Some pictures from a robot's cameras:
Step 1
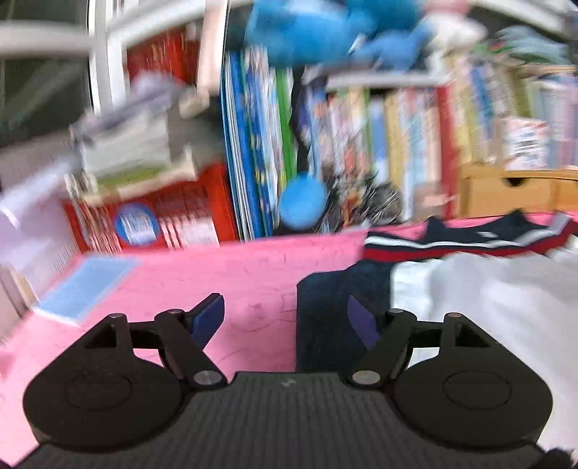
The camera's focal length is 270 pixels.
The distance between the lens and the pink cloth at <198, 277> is 0.335 m.
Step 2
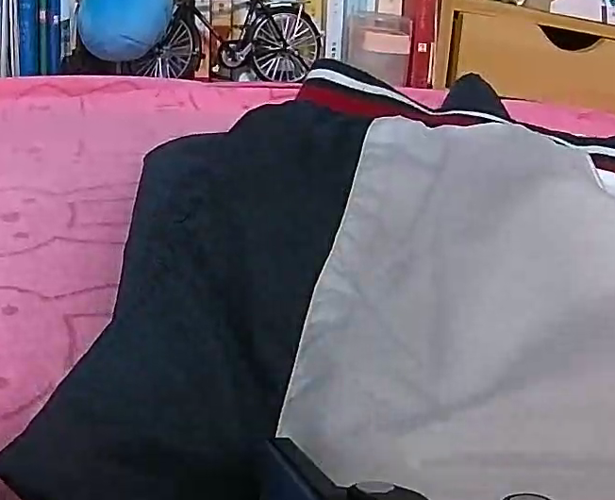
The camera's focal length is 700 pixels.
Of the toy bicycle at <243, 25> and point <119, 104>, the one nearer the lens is point <119, 104>.
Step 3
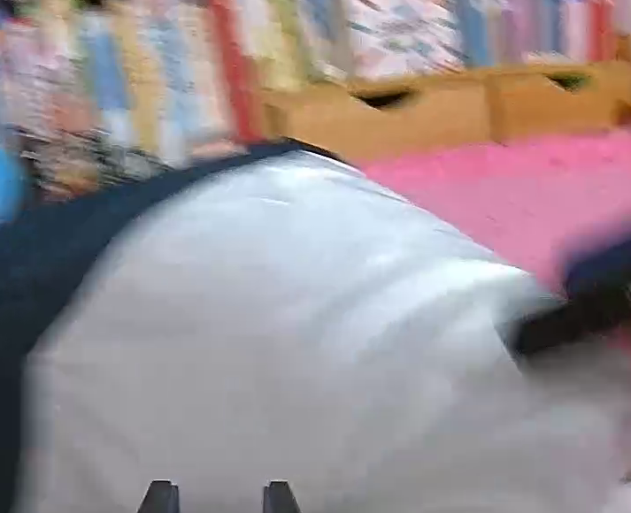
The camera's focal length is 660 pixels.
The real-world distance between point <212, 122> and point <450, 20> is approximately 0.265 m.
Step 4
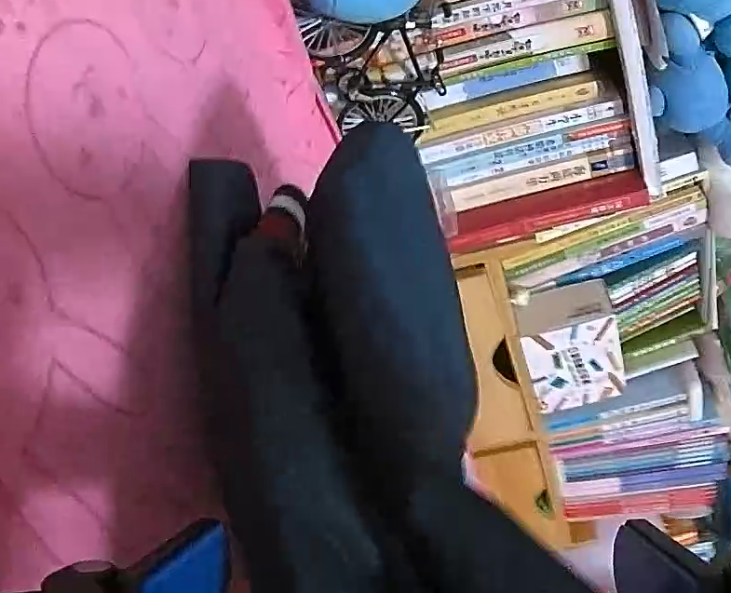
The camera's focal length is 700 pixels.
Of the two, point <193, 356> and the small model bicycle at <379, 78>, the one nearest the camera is point <193, 356>.
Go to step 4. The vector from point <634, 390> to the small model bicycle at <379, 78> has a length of 0.448 m.
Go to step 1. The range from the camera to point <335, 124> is 0.380 m.
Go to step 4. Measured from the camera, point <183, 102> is 0.274 m away.
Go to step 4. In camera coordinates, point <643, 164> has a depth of 0.527 m.
